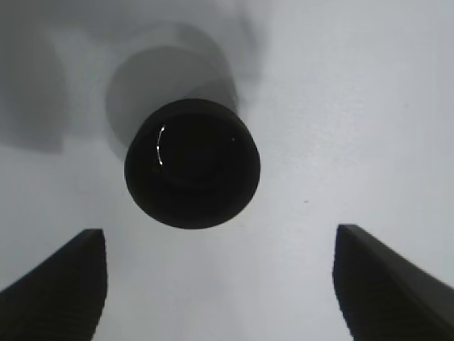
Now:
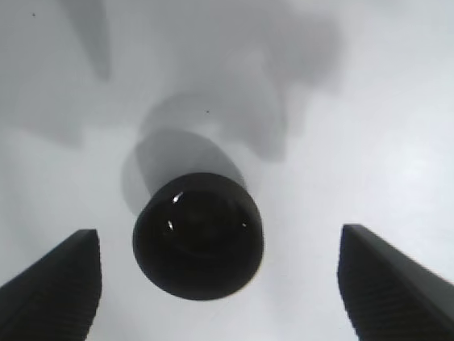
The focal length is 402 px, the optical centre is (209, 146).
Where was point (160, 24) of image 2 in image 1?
out of view
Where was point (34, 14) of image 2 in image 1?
out of view
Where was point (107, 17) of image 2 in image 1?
out of view
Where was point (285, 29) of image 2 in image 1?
out of view
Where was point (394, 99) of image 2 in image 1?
out of view
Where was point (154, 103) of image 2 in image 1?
out of view
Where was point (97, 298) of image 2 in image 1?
on the gripper
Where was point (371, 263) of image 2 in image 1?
on the gripper
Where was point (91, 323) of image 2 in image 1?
on the gripper
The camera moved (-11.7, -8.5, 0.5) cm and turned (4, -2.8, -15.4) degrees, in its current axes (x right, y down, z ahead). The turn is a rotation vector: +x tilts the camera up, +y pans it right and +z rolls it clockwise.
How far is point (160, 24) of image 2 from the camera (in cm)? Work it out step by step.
Same point in image 1: out of view, so can't triangulate
Depth: about 16.8 cm
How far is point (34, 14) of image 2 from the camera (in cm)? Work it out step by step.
Same point in image 1: out of view, so can't triangulate
Depth: about 17.4 cm
